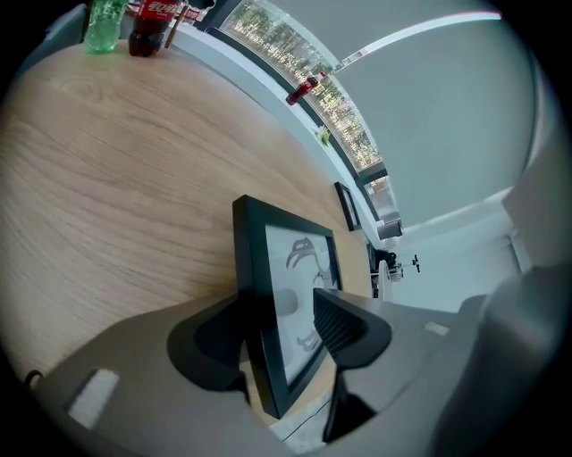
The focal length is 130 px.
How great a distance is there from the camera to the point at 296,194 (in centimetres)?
21.4

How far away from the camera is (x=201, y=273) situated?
0.297 feet

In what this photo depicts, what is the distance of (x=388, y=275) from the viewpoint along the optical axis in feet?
3.12

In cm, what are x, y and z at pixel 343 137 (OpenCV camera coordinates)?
(49.1, -73.2, 92.6)

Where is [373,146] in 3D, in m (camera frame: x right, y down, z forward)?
(0.751, -0.670, 0.907)

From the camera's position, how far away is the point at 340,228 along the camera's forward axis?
12.34 inches

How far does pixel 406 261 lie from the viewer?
1473mm

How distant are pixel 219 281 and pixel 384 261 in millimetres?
1093

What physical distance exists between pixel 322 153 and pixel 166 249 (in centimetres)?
85.5

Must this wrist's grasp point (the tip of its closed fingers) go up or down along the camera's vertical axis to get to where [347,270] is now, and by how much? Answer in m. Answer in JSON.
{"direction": "down", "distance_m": 0.046}

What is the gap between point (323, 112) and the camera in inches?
31.73

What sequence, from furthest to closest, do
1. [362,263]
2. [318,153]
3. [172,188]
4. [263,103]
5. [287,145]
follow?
[318,153]
[263,103]
[362,263]
[287,145]
[172,188]

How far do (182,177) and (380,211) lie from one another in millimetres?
2004

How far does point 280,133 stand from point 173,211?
252 millimetres

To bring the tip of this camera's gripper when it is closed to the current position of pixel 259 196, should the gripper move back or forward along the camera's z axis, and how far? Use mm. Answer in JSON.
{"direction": "forward", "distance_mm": 46}

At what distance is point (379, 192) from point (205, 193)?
5.497ft

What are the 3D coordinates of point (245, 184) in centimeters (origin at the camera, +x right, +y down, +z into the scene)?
(-4.3, -4.8, 14.5)

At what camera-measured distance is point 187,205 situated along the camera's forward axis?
0.10 meters

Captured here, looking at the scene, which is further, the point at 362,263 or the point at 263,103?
the point at 263,103

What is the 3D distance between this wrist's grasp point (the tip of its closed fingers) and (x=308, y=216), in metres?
0.14

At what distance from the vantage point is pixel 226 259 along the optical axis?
10.8 centimetres

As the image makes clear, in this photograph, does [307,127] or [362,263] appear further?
[307,127]

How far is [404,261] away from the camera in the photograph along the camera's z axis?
1492 mm

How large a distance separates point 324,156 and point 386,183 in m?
0.82

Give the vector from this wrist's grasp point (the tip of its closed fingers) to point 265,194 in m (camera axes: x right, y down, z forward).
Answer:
(-0.030, -0.094, 0.054)

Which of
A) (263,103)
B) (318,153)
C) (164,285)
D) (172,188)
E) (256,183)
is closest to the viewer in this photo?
(164,285)
